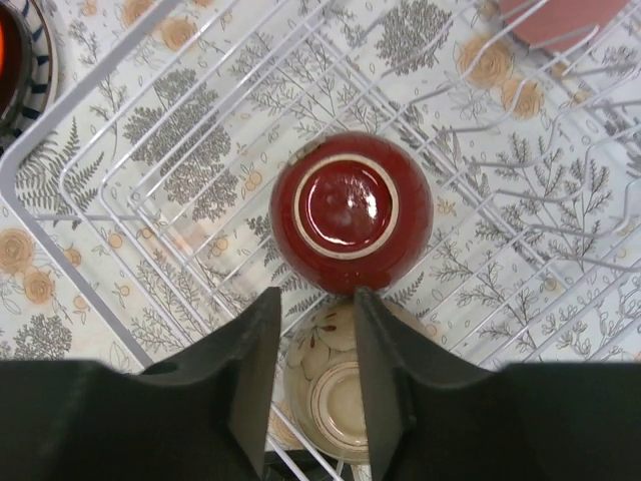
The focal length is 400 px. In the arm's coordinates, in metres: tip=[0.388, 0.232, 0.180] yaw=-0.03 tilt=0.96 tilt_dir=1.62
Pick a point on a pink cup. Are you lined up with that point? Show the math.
Pink cup: at (559, 17)
Spot straight below the gripper: (335, 289)
Error right in the picture ≈ 0.143 m
Error up in the picture ≈ 0.172 m
Picture right, in the arm's axes = (cos(yaw), sin(yaw)) = (cos(-0.03), sin(-0.03)) = (1.000, -0.030)
Picture up, in the arm's axes = (-sin(yaw), cos(yaw)) = (0.030, 1.000)
Move = error right × picture right + error up × picture up = 0.143 × (1.000, -0.030) + 0.172 × (0.030, 1.000) = (0.148, 0.168) m
New position = tip + move = (0.388, 0.232) + (0.148, 0.168) = (0.536, 0.400) m
Distance to move = √(0.148² + 0.168²) = 0.224 m
Lined up (within 0.02 m)? 0.224 ≥ 0.02, so no
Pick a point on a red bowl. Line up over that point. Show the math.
Red bowl: at (353, 209)
Spot straight below the gripper: (335, 289)
Error right in the picture ≈ 0.012 m
Error up in the picture ≈ 0.044 m
Picture right, in the arm's axes = (cos(yaw), sin(yaw)) = (cos(-0.03), sin(-0.03)) = (1.000, -0.030)
Picture up, in the arm's axes = (-sin(yaw), cos(yaw)) = (0.030, 1.000)
Move = error right × picture right + error up × picture up = 0.012 × (1.000, -0.030) + 0.044 × (0.030, 1.000) = (0.013, 0.044) m
New position = tip + move = (0.388, 0.232) + (0.013, 0.044) = (0.401, 0.276) m
Distance to move = √(0.013² + 0.044²) = 0.046 m
Lined up before the move (within 0.02 m)? 0.046 ≥ 0.02, so no
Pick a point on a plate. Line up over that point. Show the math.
Plate: at (41, 97)
Spot straight below the gripper: (335, 289)
Error right in the picture ≈ -0.250 m
Error up in the picture ≈ 0.157 m
Picture right, in the arm's axes = (cos(yaw), sin(yaw)) = (cos(-0.03), sin(-0.03)) = (1.000, -0.030)
Picture up, in the arm's axes = (-sin(yaw), cos(yaw)) = (0.030, 1.000)
Move = error right × picture right + error up × picture up = -0.250 × (1.000, -0.030) + 0.157 × (0.030, 1.000) = (-0.245, 0.165) m
New position = tip + move = (0.388, 0.232) + (-0.245, 0.165) = (0.143, 0.397) m
Distance to move = √((-0.245)² + 0.165²) = 0.295 m
Lined up before the move (within 0.02 m)? 0.295 ≥ 0.02, so no
